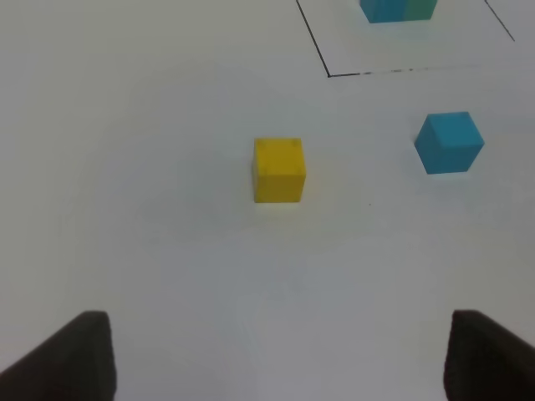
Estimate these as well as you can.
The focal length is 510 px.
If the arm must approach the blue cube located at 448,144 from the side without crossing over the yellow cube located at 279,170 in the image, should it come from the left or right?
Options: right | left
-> right
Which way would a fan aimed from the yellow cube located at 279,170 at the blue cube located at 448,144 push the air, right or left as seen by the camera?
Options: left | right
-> right
